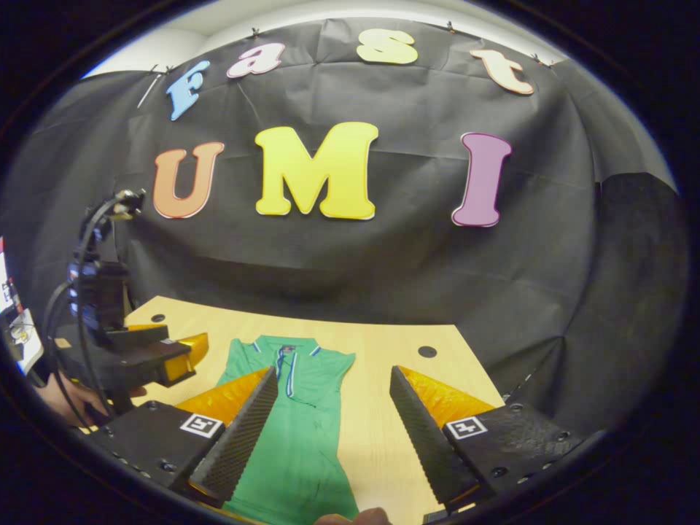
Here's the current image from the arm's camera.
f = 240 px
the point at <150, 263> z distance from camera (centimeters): 70
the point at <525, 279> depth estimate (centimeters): 58
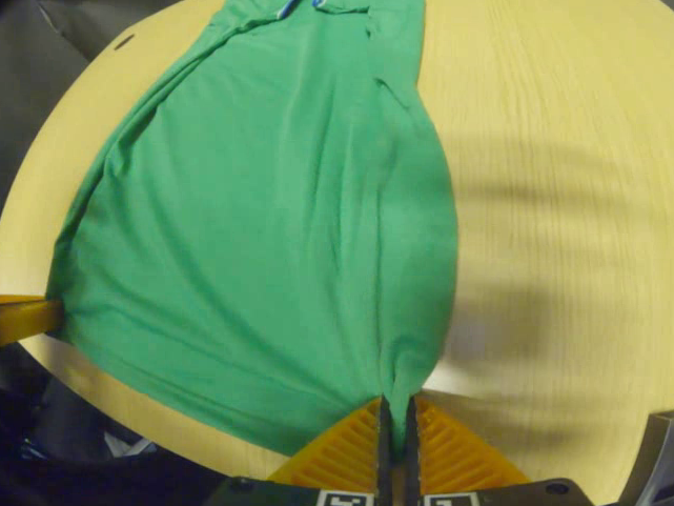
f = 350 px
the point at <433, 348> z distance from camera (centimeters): 14
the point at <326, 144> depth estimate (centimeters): 17
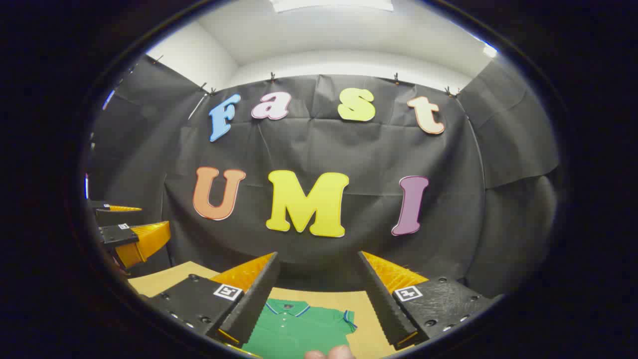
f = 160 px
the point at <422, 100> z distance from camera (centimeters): 68
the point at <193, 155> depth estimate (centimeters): 72
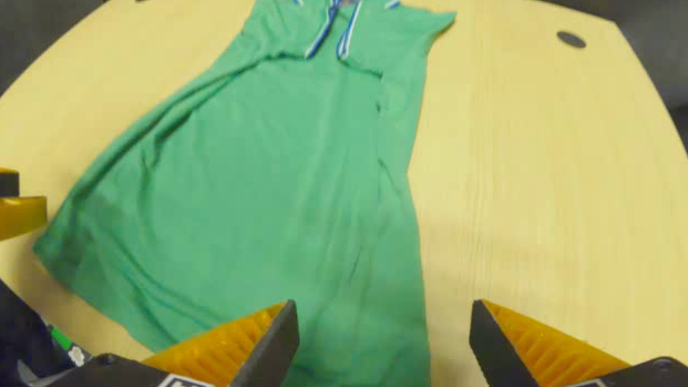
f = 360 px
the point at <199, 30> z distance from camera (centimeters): 45
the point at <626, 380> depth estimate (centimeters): 6
